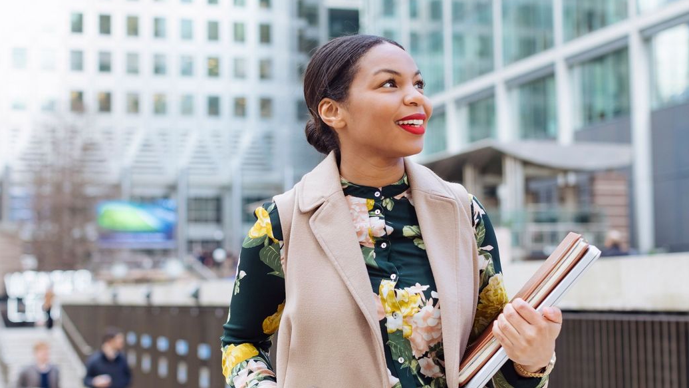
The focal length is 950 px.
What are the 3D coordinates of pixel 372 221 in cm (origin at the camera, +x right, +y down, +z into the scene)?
(6, 6, 201)

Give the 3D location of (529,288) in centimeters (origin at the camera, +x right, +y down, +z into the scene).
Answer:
(35, 18, 181)

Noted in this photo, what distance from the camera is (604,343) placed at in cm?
597

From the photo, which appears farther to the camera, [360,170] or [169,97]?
[169,97]

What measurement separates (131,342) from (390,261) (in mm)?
18079

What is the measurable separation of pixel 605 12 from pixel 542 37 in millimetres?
4029

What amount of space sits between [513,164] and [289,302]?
84.9 ft

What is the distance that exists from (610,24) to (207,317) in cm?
2333

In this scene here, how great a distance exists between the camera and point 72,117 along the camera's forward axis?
156 feet

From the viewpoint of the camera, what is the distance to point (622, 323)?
5.79 metres

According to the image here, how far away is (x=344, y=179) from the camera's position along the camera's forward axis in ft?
6.90

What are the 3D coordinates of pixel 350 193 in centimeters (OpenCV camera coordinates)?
(1, 0, 208)

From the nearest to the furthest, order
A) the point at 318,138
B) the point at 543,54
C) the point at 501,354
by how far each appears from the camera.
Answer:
the point at 501,354
the point at 318,138
the point at 543,54

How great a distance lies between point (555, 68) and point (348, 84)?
34.8 metres

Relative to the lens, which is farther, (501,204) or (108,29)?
(108,29)

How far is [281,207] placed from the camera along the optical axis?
80.1 inches

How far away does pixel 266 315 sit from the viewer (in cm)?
208

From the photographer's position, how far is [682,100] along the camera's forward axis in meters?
29.4

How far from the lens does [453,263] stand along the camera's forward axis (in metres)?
1.96

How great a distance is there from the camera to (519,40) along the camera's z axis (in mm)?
38010

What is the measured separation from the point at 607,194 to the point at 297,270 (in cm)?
2776

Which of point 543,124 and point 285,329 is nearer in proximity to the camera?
point 285,329

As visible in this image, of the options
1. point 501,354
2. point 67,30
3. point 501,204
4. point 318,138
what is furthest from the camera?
point 67,30
